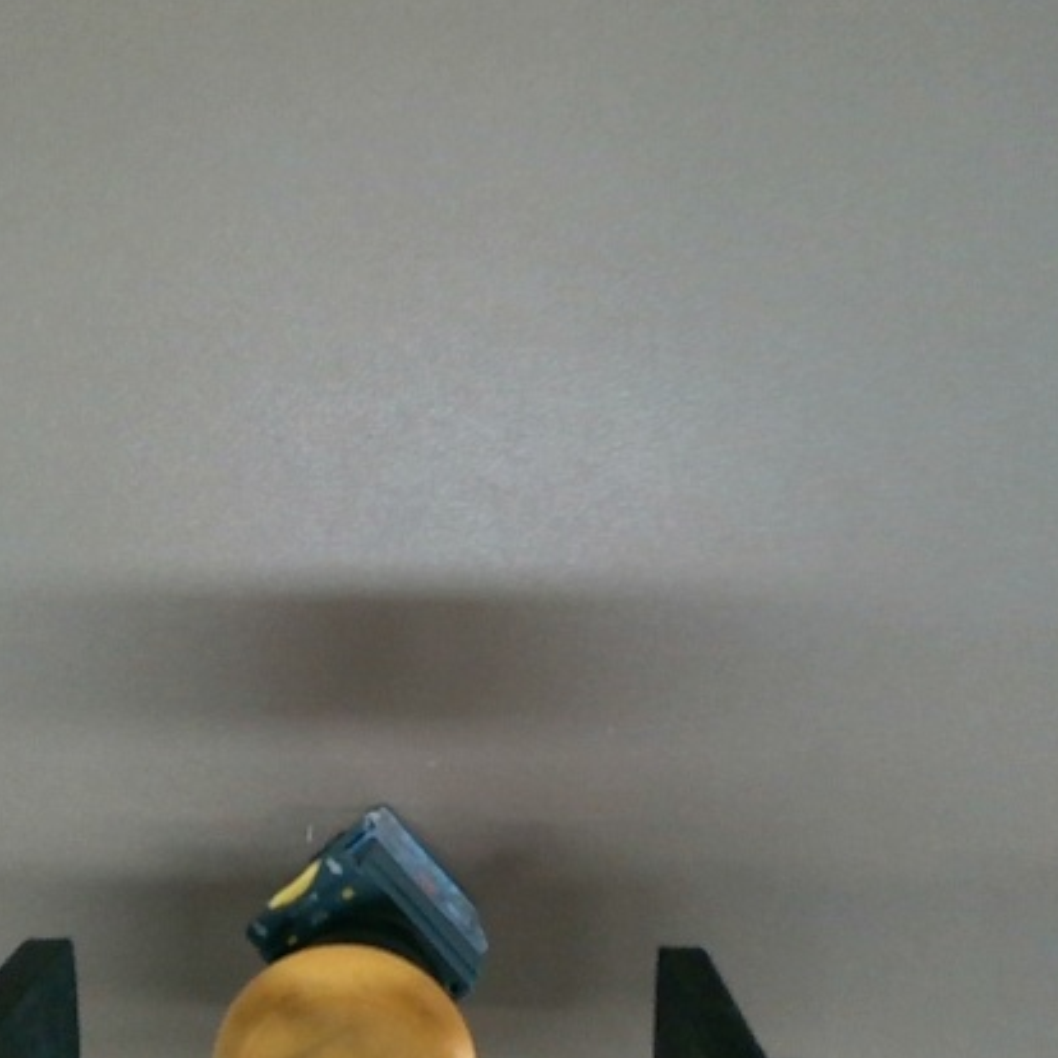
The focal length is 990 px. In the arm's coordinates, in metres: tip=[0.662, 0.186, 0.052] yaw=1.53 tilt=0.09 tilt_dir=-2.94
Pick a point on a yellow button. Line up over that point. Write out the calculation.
Yellow button: at (351, 1028)
Spot straight below the gripper: (375, 972)
Gap right in the picture ≈ -0.002 m
Gap up in the picture ≈ 0.002 m
Picture right, in the arm's axes = (cos(yaw), sin(yaw)) = (cos(1.53), sin(1.53)) = (0.041, 0.999)
Picture up, in the arm's axes = (-sin(yaw), cos(yaw)) = (-0.999, 0.041)
Move = gap right × picture right + gap up × picture up = -0.002 × (0.041, 0.999) + 0.002 × (-0.999, 0.041) = (-0.002, -0.002) m
Target = tip + move = (0.662, 0.186) + (-0.002, -0.002) = (0.660, 0.184) m
Length of the move = √((-0.002)² + (-0.002)²) = 0.003 m
Lined up before moving (within 0.02 m)? 0.003 < 0.02, so yes
